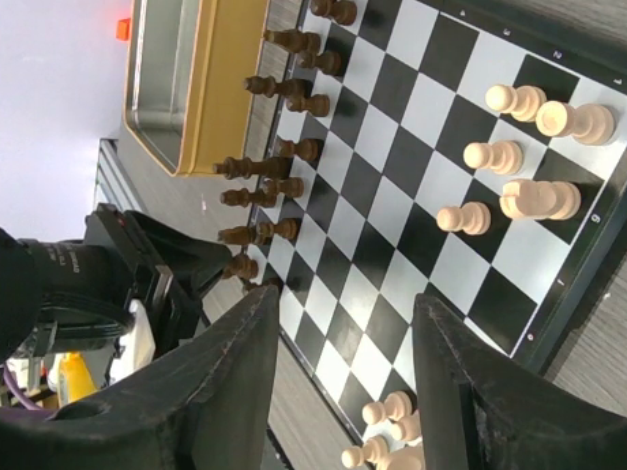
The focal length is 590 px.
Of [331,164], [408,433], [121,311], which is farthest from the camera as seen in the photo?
[331,164]

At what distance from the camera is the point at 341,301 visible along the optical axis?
0.392m

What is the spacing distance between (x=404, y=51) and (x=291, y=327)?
0.222 m

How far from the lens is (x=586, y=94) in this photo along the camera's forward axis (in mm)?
237

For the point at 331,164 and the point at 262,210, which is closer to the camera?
the point at 331,164

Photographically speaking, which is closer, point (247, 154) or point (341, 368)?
point (341, 368)

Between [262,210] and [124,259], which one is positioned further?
[262,210]

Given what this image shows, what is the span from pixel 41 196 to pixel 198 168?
554 mm

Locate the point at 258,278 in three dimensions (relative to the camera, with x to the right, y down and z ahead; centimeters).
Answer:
(-4.5, 3.6, 49.4)

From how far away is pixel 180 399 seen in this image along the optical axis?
0.080 m

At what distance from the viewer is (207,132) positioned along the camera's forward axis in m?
0.514

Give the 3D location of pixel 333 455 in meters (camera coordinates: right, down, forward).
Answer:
(0.015, 0.165, 0.439)

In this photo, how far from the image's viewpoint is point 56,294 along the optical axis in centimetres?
28.6

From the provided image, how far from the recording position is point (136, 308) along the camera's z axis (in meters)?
0.296

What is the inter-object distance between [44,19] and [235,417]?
2.853 ft

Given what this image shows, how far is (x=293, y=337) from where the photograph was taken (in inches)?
17.62

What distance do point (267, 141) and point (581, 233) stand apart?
313 millimetres

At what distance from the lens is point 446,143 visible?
305mm

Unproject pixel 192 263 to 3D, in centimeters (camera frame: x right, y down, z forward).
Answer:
(-7.4, 1.8, 37.2)

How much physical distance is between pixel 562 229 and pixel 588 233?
0.013 metres

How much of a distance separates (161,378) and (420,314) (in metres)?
0.059

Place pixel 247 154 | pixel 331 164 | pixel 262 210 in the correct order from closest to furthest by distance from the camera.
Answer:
pixel 331 164 → pixel 262 210 → pixel 247 154

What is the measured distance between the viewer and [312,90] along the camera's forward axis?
1.346ft
